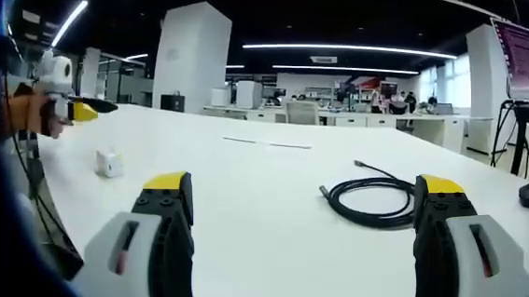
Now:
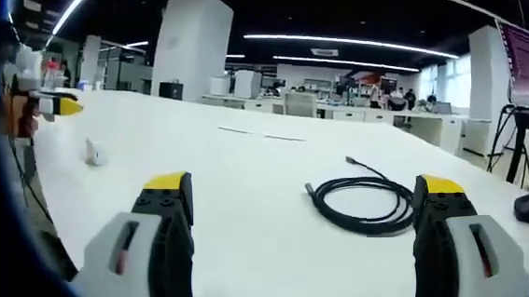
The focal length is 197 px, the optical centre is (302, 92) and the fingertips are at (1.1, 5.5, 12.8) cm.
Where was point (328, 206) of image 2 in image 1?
[344, 205]
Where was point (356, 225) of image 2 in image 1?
[372, 221]
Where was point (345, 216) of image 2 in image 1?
[360, 213]
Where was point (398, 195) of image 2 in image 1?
[408, 192]
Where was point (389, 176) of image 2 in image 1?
[398, 176]
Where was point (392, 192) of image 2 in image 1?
[403, 190]
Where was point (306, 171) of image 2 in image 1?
[317, 176]
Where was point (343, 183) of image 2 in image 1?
[357, 184]
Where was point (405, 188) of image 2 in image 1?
[414, 185]
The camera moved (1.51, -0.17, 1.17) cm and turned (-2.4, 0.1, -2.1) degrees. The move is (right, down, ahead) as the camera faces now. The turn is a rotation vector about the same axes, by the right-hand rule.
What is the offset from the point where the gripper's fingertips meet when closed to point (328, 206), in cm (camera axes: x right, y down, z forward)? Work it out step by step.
In image 1: (344, 205)
Lens distortion: too large to triangulate
Depth ~ 20.2 cm
Right of the camera ~ 3.1 cm
Down from the camera ~ 13.3 cm
From the fingertips = (right, down, depth) - fingertips = (3.1, 13.3, 20.2) - (1.1, 5.5, 12.8) = (2.0, 7.8, 7.4) cm
Between the fingers? no
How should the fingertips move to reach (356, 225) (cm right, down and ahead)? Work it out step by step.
In image 1: (372, 221)
Lens distortion: too large to triangulate
Depth ~ 16.3 cm
Right of the camera ~ 5.6 cm
Down from the camera ~ 13.7 cm
From the fingertips = (right, down, depth) - fingertips = (5.6, 13.7, 16.3) - (1.1, 5.5, 12.8) = (4.5, 8.2, 3.5) cm
Between the fingers? no
